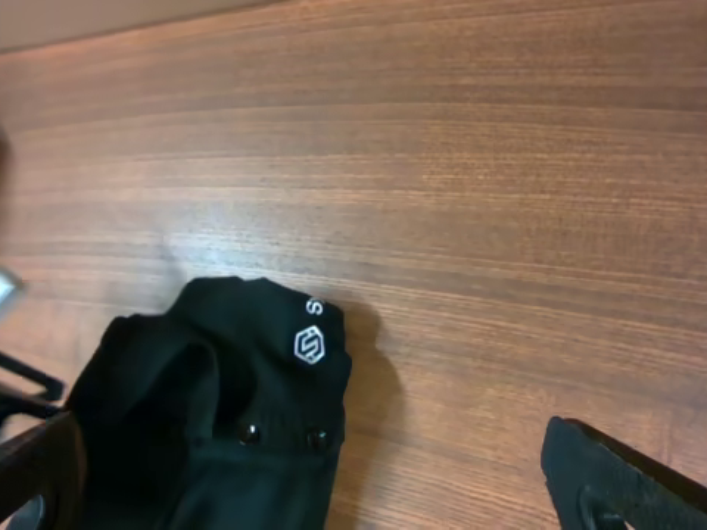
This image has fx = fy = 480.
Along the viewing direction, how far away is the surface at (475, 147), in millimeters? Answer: Estimated at 323 mm.
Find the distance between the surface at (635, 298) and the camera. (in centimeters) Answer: About 27.6 cm from the camera.
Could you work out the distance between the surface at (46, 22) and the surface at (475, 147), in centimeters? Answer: Estimated: 45.9 cm.
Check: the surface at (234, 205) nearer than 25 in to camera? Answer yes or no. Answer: yes
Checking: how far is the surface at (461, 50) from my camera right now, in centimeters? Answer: The camera is 33.8 cm from the surface at (461, 50).
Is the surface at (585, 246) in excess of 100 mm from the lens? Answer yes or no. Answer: yes
